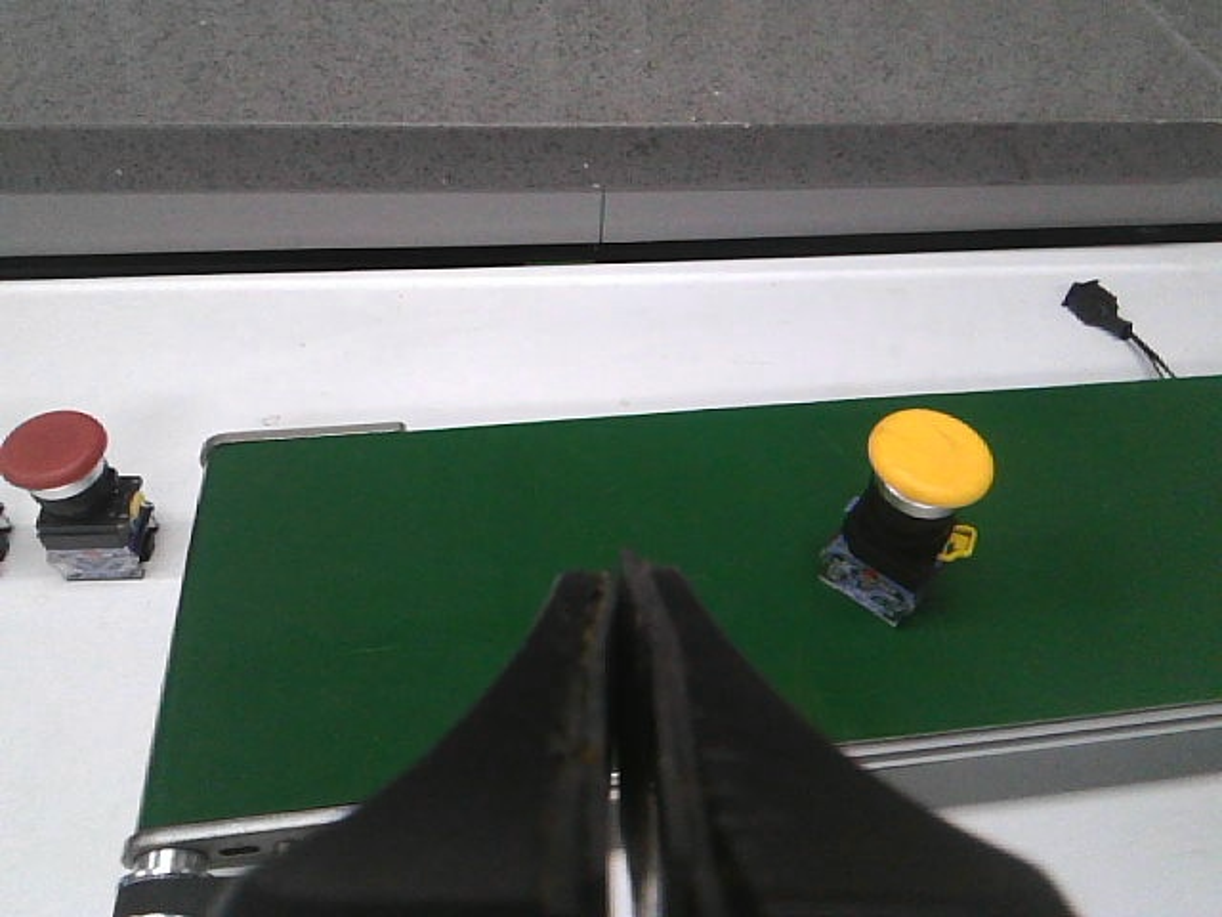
Question: Is the yellow button located at (927, 453)'s width under 70 mm? (yes/no)
Answer: Yes

Question: Please determine how far apart the small black plug located at (1089, 300) and the red button located at (58, 447) are. (in mm) No need to be exact.
Answer: 536 mm

Question: Is the red button located at (58, 447) nearer to the camera than the yellow button located at (927, 453), or the other way round?
Answer: The yellow button

